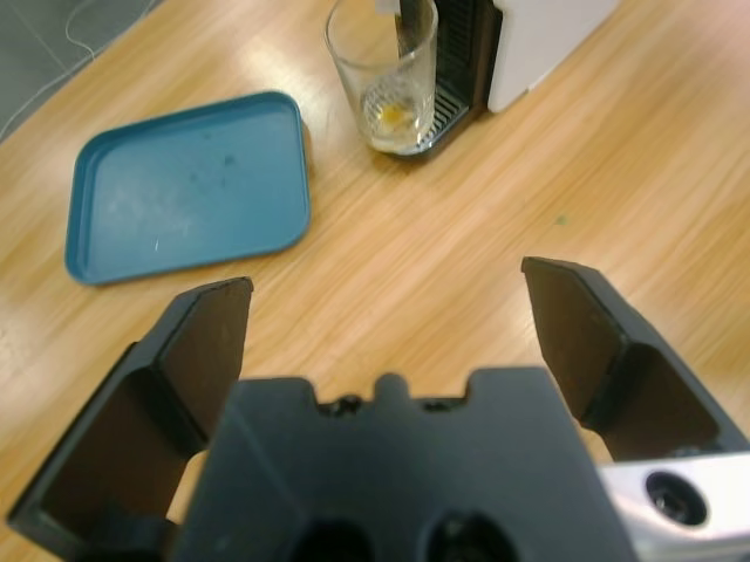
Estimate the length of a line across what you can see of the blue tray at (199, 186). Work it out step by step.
Real size ≈ 24.1 cm
Edges: (71, 208), (305, 165)
Apparent size = sqrt((305 - 71)^2 + (208 - 165)^2) = 238 px
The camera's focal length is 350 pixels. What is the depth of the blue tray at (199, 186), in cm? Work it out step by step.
Depth = focal length * real size / apparent size = 350 * 24.1 / 238 = 35.4 cm
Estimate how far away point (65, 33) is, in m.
1.572
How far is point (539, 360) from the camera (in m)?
0.260
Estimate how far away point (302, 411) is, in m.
0.053
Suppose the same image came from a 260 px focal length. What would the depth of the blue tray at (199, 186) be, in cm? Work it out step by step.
Depth = focal length * real size / apparent size = 260 * 24.1 / 238 = 26.3 cm
